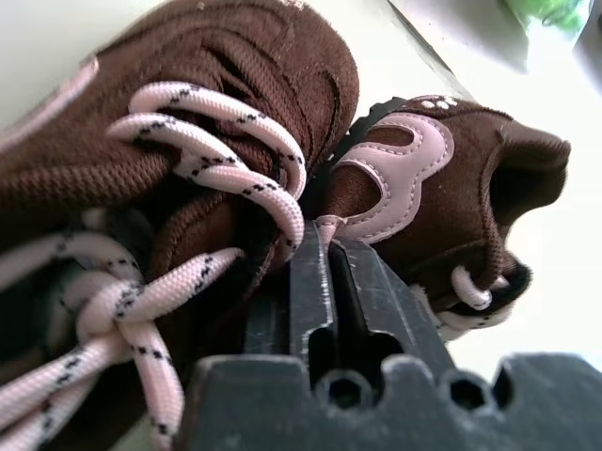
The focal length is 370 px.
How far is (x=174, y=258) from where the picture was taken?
0.211ft

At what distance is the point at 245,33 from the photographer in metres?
0.09

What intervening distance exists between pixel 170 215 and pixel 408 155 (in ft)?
0.23

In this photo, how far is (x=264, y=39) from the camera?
3.48 inches

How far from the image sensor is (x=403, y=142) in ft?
0.36

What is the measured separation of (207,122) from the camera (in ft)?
0.23

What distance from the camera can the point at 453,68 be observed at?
204mm

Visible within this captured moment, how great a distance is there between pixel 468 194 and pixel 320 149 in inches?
1.66

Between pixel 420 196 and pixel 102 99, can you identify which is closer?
pixel 102 99

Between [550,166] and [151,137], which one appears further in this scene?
[550,166]

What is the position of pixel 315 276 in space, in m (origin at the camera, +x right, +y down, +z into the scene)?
(0.004, 0.010, 0.068)

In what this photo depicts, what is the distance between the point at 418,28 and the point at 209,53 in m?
0.15

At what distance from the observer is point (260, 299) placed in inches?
2.61

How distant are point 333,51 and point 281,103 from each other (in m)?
0.03

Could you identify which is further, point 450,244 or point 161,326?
point 450,244

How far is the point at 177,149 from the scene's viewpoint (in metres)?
0.07

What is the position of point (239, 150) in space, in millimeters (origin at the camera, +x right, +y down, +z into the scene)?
(-11, -14, 72)

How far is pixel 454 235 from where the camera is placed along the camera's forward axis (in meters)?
0.10

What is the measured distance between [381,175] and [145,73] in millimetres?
65

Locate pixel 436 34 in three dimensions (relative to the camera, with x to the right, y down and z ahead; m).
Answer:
(0.076, -0.103, 0.199)

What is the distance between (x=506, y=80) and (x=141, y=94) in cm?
23.7
